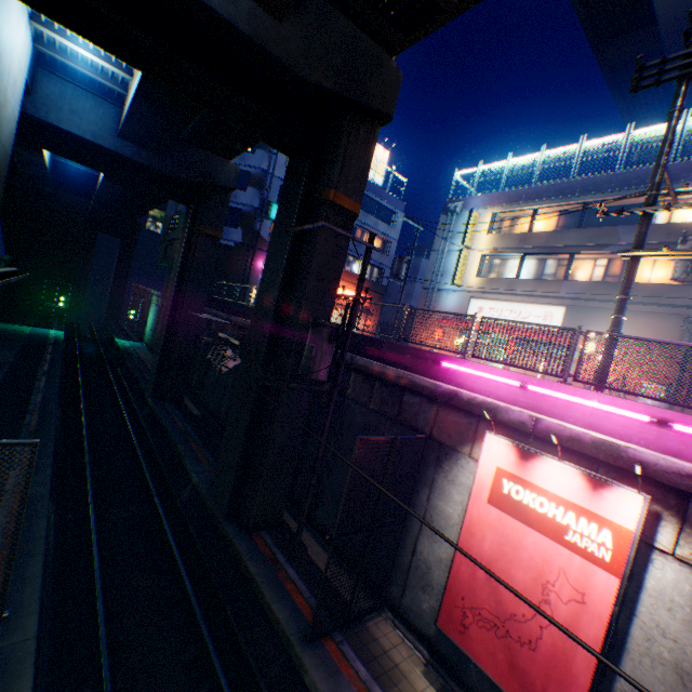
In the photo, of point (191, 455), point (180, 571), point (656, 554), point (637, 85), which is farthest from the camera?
point (191, 455)

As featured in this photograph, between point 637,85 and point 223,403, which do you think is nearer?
point 637,85

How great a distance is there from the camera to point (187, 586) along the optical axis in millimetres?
9602

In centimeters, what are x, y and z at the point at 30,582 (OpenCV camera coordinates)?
(-698, 523, 766)

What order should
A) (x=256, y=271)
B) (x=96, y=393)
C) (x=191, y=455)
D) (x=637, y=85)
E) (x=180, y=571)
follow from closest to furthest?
(x=637, y=85) < (x=180, y=571) < (x=191, y=455) < (x=96, y=393) < (x=256, y=271)

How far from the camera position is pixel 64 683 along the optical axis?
7.16 meters

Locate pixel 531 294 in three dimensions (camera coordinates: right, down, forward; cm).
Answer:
(1130, -313, 2108)

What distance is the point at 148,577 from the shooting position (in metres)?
10.0

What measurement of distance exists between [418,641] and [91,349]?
40236mm

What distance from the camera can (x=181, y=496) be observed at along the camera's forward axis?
14008mm

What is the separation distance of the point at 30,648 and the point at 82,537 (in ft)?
16.0

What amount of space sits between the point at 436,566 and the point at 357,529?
2259 millimetres

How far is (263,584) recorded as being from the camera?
9195 mm

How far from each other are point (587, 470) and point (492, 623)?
11.6ft

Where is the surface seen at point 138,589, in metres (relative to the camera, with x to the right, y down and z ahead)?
(-5.71, 6.72, 9.54)

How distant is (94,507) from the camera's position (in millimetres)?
12383

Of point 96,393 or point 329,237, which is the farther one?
point 96,393

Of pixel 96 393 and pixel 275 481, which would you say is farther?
pixel 96 393

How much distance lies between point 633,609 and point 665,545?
1.23m

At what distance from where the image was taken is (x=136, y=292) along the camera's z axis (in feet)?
165

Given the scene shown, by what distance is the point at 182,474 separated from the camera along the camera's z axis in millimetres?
14969

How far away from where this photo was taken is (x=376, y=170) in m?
36.4

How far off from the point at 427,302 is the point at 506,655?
22453 mm
